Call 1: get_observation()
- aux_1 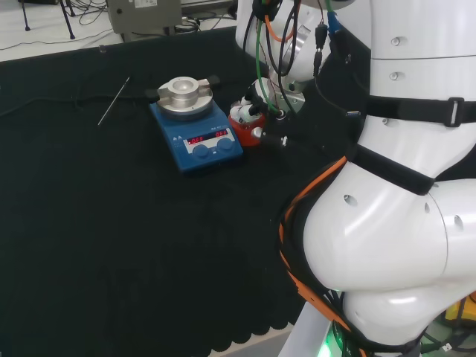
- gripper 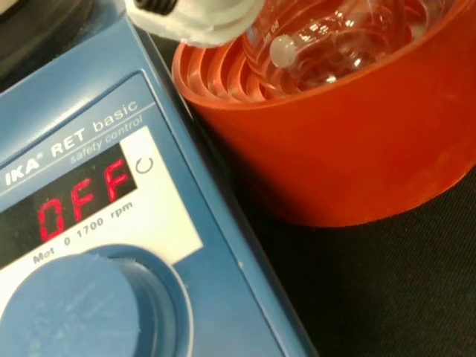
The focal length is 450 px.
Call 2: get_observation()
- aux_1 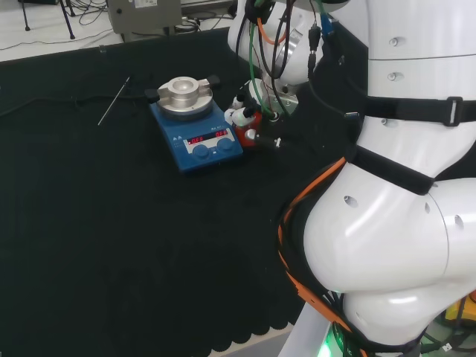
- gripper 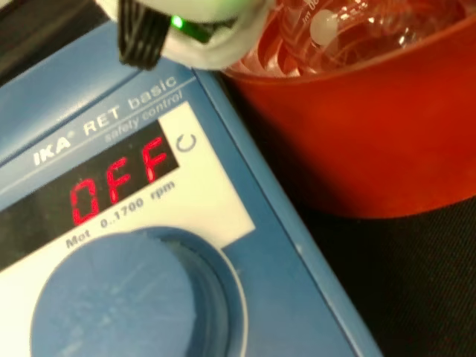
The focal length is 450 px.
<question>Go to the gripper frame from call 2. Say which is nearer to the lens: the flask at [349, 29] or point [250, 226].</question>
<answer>point [250, 226]</answer>
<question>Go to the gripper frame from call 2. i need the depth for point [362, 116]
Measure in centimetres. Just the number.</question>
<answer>10.4</answer>
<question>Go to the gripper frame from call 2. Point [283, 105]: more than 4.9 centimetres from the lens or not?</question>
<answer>Yes.</answer>
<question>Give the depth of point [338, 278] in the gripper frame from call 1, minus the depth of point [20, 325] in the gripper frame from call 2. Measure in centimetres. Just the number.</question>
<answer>3.0</answer>
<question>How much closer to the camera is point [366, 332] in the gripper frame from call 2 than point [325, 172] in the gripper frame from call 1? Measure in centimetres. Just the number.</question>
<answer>4.3</answer>
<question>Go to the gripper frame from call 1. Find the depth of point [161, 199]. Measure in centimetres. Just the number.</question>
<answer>10.7</answer>
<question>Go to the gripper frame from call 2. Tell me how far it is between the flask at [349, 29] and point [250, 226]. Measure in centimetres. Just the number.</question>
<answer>8.7</answer>
